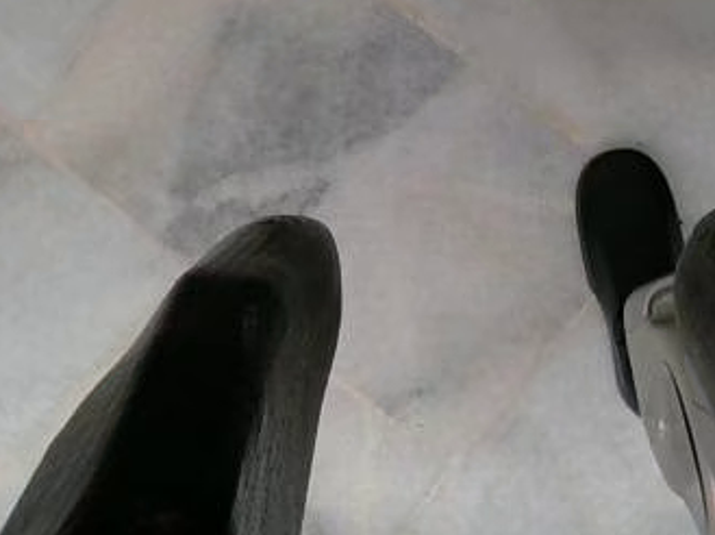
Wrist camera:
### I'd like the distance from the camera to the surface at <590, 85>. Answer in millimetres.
623 mm

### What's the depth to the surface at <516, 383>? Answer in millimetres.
669 mm

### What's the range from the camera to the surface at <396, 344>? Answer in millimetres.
683 mm

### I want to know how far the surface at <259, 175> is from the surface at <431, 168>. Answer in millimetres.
133 mm

